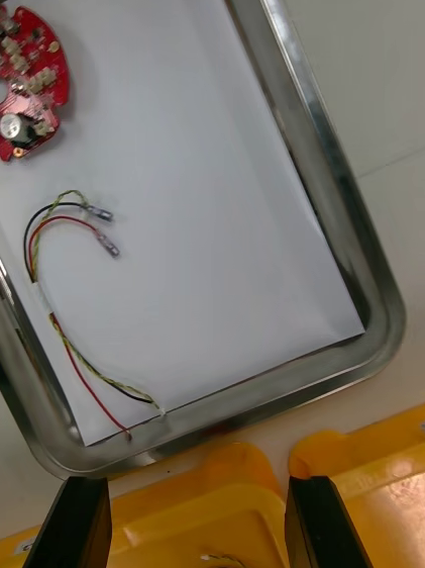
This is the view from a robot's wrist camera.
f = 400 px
**How far apart are the spot at [370, 389] and the spot at [9, 482] in real space, point to point (millimetres)? Reply in plain English.**
The spot at [370, 389] and the spot at [9, 482] are 279 millimeters apart.

**i need the depth for the spot at [370, 389]
I need it in millimetres. Reply in plain English.**
The range from the camera to the spot at [370, 389] is 283 millimeters.

**What is the distance between the camera and the spot at [286, 92] (millimetres)? Reply in plain English.**
Looking through the camera, the spot at [286, 92] is about 247 millimeters away.

